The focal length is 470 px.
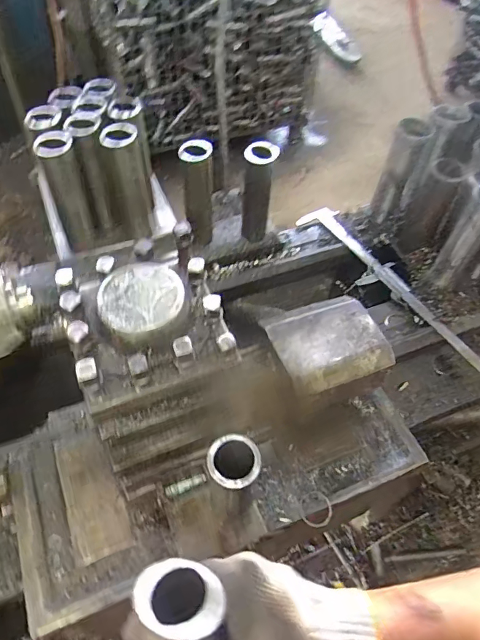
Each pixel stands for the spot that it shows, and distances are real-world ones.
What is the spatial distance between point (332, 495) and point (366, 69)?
2.559 meters

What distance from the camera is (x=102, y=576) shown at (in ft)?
1.642

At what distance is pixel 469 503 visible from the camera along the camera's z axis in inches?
55.64

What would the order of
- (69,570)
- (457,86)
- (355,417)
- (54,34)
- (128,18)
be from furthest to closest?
(457,86) → (54,34) → (128,18) → (355,417) → (69,570)

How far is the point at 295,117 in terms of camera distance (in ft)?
7.280

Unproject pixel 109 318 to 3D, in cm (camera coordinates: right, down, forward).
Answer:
(-11.9, -0.1, 42.8)

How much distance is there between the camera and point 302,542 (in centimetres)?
131.5

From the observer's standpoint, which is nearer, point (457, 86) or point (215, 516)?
point (215, 516)

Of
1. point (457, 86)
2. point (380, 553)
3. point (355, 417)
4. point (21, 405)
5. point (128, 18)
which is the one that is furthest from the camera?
point (457, 86)

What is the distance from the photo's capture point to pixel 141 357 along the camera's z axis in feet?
1.377

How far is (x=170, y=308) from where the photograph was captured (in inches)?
17.12

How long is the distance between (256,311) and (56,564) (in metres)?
0.497

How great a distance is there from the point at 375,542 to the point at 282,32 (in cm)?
190.5

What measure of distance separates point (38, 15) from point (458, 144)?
1787 mm

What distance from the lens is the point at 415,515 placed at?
1340mm

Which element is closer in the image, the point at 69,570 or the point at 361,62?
the point at 69,570

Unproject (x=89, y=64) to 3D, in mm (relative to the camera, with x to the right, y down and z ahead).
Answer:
(-655, -1109, 2033)

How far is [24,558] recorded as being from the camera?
50.2 centimetres

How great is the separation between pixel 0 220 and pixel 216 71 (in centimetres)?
112.1

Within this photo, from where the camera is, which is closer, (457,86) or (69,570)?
(69,570)

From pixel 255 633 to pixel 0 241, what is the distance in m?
1.984

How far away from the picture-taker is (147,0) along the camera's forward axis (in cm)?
170.9

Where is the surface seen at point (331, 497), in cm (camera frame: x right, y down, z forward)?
(10.9, 21.1, 55.5)
